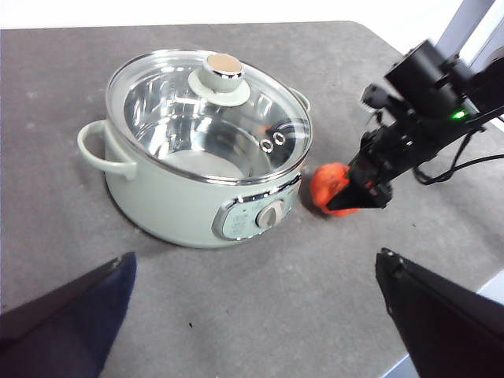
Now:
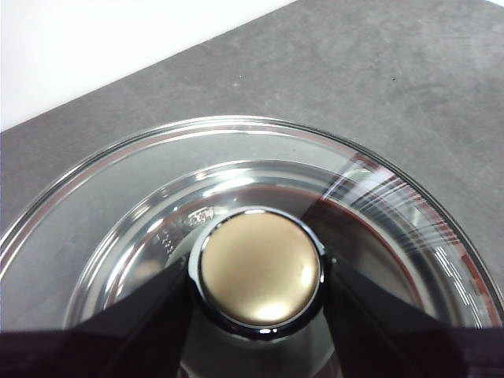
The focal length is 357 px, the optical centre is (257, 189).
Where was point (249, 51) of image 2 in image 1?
[241, 39]
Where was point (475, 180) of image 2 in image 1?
hidden
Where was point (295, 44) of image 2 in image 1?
[275, 46]
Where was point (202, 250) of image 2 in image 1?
moved
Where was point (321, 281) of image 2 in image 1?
moved
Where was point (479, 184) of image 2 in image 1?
hidden
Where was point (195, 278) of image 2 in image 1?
moved
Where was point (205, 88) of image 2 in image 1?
[204, 49]
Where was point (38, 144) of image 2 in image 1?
[76, 42]
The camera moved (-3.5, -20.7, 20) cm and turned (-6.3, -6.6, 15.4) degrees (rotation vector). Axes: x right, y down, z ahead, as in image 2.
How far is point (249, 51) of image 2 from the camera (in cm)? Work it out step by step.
Match in image 1: (241, 39)
Lens distortion: small
Corrected for the turn = (241, 39) rotated by (6.3, 6.6, -15.4) degrees = (235, -4)
Parallax in y = -4 - 51 = -55 px
Pixels from centre = -4 - 189 = -193 px
Depth = (focal length * move down - pixels from centre * move ahead) / parallax = (357 * (-20.7) - (-193) * 20) / (-55) = (-7389.9 - (-3860)) / (-55) = -3529.9 / (-55) = 64.2 cm
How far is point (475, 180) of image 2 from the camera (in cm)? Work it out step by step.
Match in image 1: hidden, so can't triangulate
Estimated depth ~ 45.9 cm
